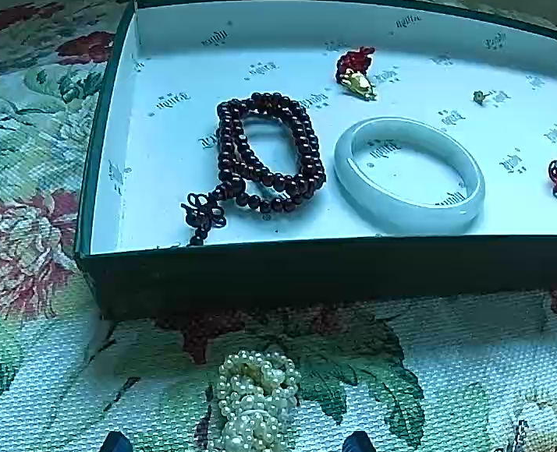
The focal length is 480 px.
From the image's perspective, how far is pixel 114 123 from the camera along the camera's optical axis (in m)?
0.202

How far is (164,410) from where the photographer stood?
134 millimetres

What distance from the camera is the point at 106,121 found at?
186 mm

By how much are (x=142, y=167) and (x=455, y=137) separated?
15.8 cm

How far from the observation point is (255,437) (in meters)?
0.117

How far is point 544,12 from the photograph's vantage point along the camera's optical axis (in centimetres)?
56.8

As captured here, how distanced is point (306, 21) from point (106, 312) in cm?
23.0

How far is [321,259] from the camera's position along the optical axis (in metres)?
0.142

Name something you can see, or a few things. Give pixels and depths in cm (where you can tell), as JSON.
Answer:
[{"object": "dark red bead bracelet", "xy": [271, 157]}, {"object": "pale bangle", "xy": [411, 173]}, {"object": "green tray", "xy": [395, 270], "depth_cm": 15.3}, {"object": "small stud", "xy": [479, 97], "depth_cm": 27.2}]

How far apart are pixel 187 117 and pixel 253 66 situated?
0.064m

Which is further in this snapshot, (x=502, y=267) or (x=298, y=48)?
(x=298, y=48)

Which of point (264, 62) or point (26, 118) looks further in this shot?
point (264, 62)

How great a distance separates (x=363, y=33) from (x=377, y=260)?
0.214m

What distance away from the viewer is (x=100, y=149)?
171 mm

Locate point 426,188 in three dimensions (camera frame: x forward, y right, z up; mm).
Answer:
(211, 66, 19)

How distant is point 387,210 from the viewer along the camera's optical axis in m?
0.188

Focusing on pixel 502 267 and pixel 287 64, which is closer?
pixel 502 267

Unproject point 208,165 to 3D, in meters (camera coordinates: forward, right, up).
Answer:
(0.208, -0.030, 0.027)
